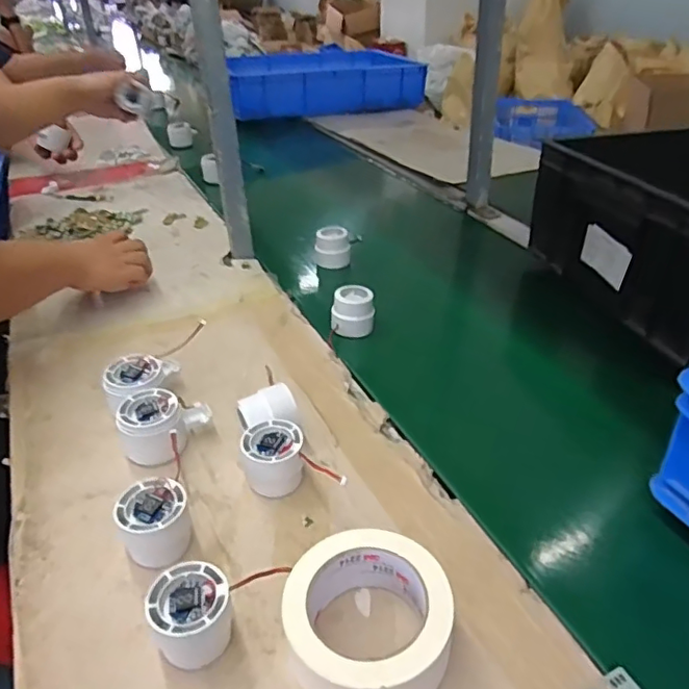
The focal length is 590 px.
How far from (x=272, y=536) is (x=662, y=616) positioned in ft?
1.09

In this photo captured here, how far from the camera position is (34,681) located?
0.39 metres

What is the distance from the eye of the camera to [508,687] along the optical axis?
14.84 inches

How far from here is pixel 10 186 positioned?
1.20m

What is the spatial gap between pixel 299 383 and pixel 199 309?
22.4cm

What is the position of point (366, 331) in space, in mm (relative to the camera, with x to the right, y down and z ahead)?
(28, -16, 742)

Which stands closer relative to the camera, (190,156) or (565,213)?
(565,213)

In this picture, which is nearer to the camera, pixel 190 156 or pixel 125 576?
pixel 125 576

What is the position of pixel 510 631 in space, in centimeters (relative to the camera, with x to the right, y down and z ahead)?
(11.3, 19.6, 40.2)

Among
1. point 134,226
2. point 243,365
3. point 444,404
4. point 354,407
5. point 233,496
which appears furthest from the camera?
point 444,404

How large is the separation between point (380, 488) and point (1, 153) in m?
1.27

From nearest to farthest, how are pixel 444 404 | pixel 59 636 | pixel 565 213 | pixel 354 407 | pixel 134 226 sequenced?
pixel 59 636
pixel 354 407
pixel 565 213
pixel 134 226
pixel 444 404

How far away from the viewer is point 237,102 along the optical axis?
1484mm

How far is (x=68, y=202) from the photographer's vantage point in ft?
3.73

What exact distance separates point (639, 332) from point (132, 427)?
0.57m

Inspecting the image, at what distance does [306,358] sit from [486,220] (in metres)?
0.51

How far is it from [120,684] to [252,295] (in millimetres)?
510

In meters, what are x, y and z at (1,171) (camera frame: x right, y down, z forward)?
(-0.739, -0.373, 1.268)

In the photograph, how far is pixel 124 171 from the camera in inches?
50.74

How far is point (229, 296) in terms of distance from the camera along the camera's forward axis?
2.651 ft

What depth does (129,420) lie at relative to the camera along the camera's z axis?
0.54 meters

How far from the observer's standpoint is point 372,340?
4.177 feet

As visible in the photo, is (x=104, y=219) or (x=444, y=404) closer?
(x=104, y=219)
